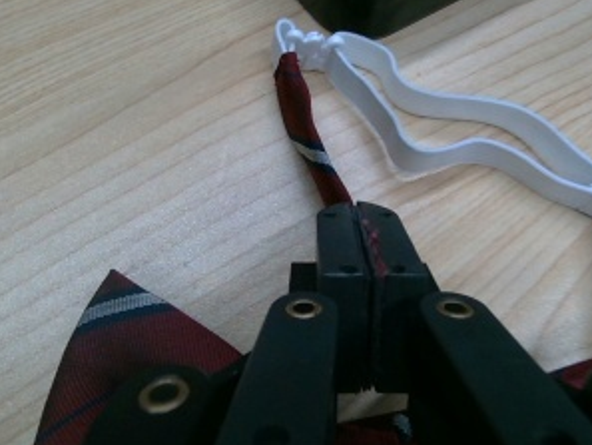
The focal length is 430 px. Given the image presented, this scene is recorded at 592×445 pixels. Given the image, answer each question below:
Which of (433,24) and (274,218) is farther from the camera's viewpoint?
(433,24)

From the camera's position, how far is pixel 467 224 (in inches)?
4.73

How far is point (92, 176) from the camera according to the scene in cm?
12.2

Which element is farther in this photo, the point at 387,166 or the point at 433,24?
the point at 433,24

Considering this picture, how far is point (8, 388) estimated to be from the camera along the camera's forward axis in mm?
102

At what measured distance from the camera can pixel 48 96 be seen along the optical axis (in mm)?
131

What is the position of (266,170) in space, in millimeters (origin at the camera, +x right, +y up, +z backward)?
(-8, 15, -124)

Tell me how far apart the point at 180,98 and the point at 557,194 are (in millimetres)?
115

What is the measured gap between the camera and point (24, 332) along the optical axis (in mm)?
106

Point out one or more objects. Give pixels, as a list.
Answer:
- bow tie (118,356)

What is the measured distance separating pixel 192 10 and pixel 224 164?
0.060m

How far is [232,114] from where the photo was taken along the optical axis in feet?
0.429

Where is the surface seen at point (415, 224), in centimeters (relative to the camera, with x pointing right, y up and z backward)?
(3.3, -0.1, -12.0)

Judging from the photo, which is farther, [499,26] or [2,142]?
[499,26]

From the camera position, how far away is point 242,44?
0.141 metres

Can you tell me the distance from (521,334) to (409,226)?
40 millimetres

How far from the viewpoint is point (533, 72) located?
140 millimetres

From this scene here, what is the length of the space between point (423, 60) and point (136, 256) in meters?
0.107
